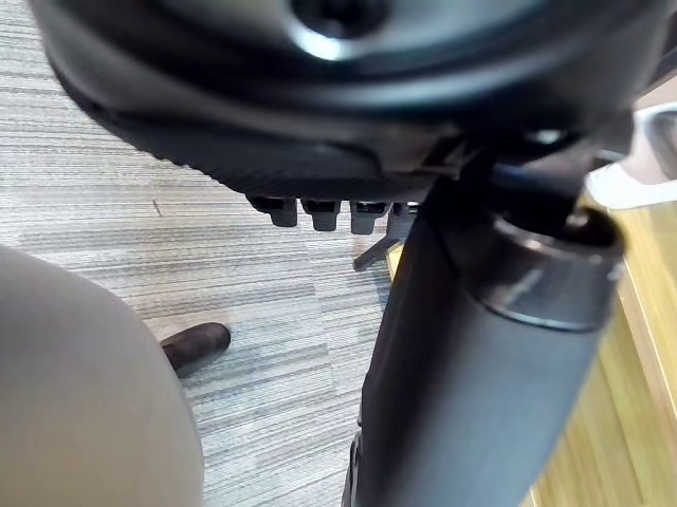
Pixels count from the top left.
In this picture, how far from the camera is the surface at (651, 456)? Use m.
0.27 m.
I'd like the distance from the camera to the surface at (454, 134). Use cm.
4 cm.
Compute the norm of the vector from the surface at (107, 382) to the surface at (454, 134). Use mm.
183 mm.
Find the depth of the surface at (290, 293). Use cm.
61 cm.
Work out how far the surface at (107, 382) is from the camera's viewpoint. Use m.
0.15 m.
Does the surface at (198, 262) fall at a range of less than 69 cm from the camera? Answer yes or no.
Yes.
